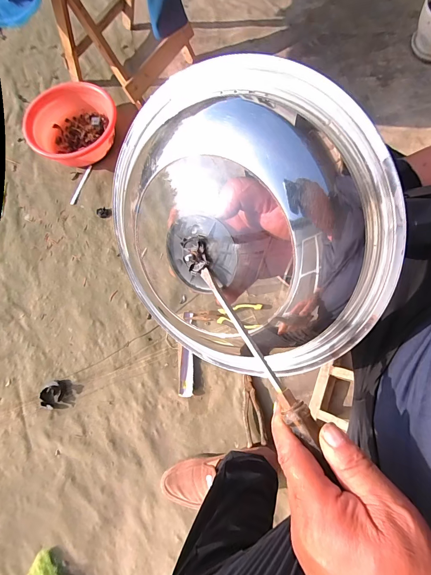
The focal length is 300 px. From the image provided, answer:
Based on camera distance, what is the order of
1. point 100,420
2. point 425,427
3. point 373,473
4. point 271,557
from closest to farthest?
point 373,473
point 425,427
point 271,557
point 100,420

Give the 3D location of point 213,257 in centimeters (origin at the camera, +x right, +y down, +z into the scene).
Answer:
(-0.2, -2.5, 25.2)

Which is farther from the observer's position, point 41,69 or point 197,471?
point 41,69

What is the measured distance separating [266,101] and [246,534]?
0.508m

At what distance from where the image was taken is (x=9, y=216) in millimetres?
871

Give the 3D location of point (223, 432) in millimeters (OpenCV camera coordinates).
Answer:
(18, 336, 702)

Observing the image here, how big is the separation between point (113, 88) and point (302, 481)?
116.8cm

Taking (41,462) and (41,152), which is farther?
(41,152)

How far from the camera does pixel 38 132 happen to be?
2.946 ft

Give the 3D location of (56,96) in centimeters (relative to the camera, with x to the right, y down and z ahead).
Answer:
(-45.5, -54.7, 86.7)

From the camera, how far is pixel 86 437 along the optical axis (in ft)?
2.325

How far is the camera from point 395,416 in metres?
0.266

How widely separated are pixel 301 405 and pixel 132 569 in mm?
698

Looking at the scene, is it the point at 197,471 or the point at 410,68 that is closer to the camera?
the point at 197,471

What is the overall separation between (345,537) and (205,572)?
26.6 centimetres

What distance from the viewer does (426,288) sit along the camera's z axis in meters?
0.302

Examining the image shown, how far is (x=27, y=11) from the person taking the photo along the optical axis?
24.88 inches

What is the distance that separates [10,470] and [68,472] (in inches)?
5.19

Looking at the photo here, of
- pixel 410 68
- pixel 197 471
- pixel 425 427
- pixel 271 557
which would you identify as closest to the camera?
pixel 425 427

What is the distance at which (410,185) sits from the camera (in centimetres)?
24.5

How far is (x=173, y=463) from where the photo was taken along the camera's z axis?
2.252ft

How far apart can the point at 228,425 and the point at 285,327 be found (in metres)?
0.507

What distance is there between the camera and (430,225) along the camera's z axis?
21.7 centimetres
